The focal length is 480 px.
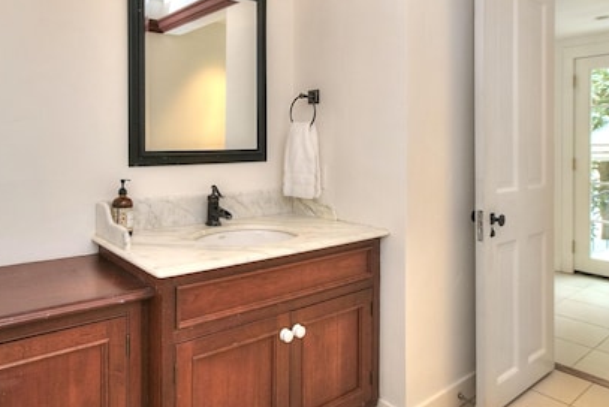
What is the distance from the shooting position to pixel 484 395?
2260mm

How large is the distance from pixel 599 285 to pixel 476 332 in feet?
9.29

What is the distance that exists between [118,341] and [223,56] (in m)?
1.39

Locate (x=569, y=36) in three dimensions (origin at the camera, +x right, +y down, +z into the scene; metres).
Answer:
(2.39, -1.53, 4.59)

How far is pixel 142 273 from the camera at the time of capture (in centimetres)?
150

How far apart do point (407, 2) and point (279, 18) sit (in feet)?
2.42

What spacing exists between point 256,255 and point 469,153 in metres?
1.29

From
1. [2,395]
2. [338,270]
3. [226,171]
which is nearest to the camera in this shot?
[2,395]

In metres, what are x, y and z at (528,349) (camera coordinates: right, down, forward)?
(1.12, 0.73, 2.57)

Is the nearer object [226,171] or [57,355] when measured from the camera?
[57,355]

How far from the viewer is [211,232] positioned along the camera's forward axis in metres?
2.04

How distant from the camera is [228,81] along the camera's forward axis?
2247 millimetres

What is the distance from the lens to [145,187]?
2009mm

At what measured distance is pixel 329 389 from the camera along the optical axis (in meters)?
1.97

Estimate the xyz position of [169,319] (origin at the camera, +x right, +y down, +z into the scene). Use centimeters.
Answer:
(-42, 36, 145)

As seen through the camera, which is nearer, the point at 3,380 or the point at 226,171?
the point at 3,380

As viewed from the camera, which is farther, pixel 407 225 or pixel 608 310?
pixel 608 310

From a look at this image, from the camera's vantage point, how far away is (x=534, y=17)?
8.12 feet

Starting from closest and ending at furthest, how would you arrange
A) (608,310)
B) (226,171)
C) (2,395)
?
(2,395)
(226,171)
(608,310)

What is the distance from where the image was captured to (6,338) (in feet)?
3.93

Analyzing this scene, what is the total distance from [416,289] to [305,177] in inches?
28.1

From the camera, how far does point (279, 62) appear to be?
2.46 m

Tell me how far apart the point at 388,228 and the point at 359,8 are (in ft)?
3.25
